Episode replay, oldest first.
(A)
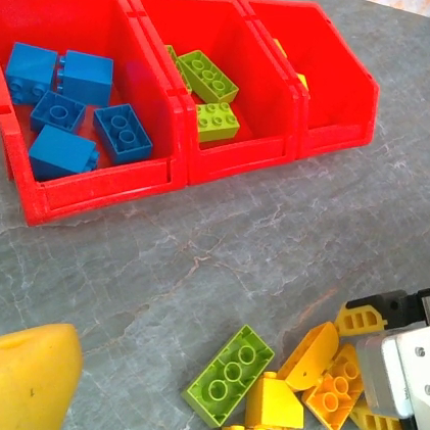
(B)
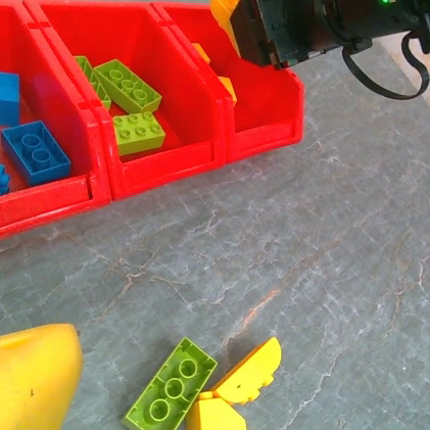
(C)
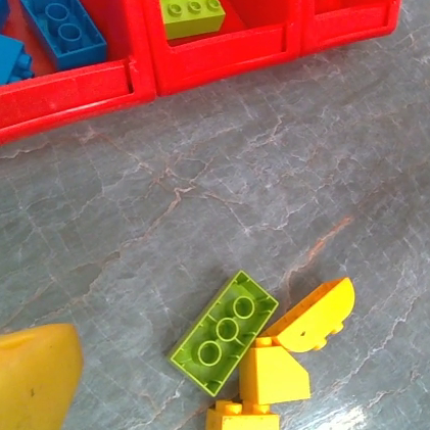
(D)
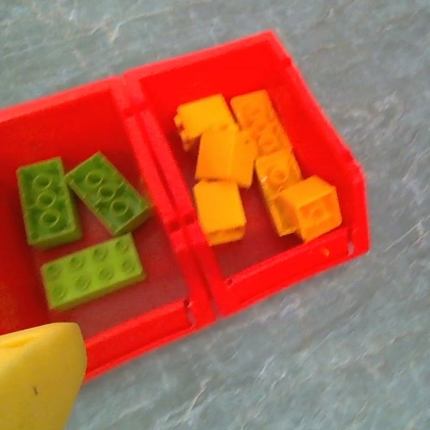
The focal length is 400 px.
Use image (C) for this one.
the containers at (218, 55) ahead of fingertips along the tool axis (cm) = 21
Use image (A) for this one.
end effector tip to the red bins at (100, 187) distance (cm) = 23
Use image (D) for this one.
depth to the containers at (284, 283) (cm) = 28
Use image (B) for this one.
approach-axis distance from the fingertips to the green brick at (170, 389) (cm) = 12
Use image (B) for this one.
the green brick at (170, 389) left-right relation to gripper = left
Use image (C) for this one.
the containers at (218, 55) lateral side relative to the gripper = left
